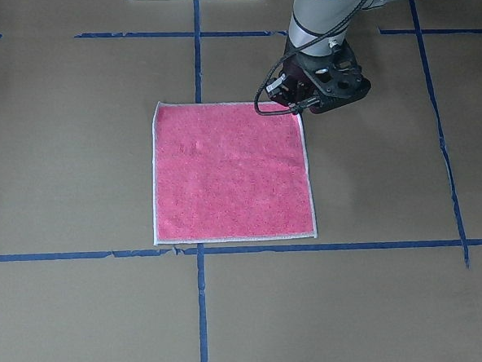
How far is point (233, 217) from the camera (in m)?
0.85
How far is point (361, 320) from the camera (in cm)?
80.5
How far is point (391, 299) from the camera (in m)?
0.82
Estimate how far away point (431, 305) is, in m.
0.82
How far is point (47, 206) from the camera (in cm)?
85.3
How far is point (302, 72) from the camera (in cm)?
77.7
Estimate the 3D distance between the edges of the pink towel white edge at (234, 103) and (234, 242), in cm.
23.8
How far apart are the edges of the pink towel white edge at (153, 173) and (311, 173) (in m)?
0.25
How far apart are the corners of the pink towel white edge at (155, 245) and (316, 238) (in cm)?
24.2
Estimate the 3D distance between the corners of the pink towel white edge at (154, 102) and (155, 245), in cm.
24.1
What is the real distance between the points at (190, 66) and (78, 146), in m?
0.23
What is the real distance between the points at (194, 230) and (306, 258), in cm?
17.2
